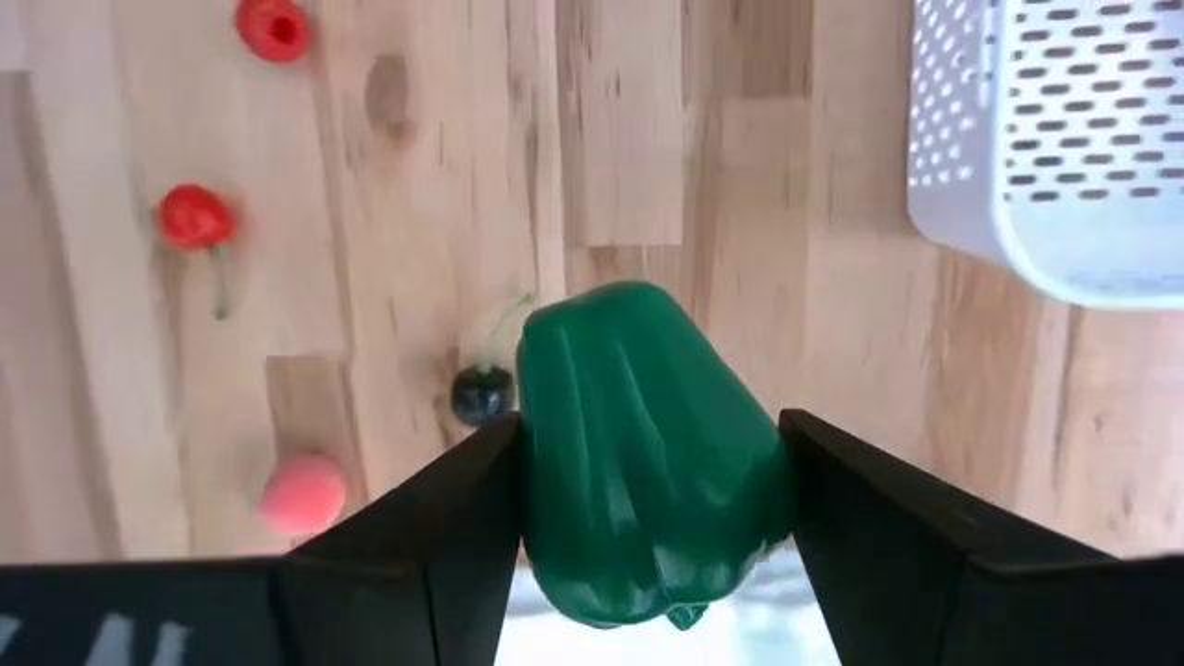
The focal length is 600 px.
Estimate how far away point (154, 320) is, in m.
0.258
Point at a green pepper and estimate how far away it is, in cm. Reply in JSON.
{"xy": [646, 470], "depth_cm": 8.9}
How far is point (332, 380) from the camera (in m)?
0.251
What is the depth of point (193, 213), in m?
0.225
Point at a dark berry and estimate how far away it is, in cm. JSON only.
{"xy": [480, 393], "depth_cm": 22.1}
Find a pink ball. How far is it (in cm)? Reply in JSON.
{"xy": [302, 494], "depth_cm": 24.0}
